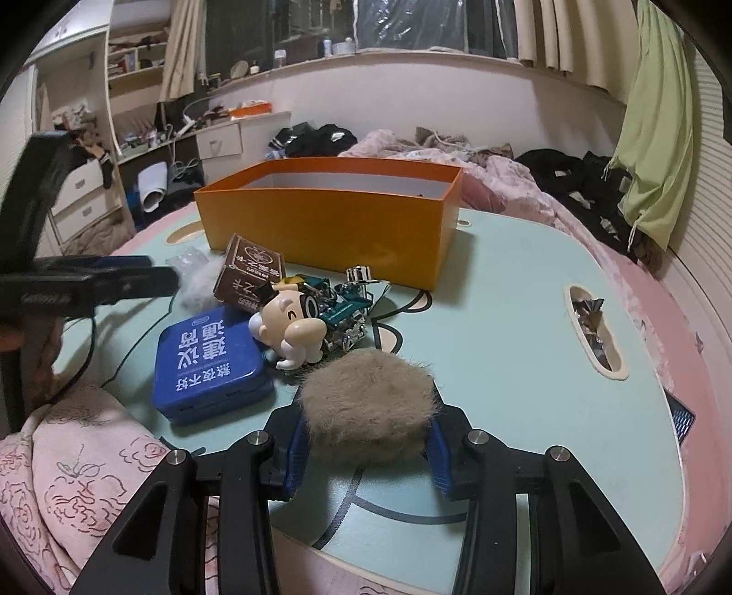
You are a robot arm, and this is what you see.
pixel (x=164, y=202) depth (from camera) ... 127.1 cm.
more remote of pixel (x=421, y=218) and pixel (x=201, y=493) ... Pixel (x=421, y=218).
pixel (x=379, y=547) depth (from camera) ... 7.8 cm.
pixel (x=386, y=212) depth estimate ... 16.6 cm.
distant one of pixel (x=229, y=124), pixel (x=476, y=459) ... Pixel (x=229, y=124).
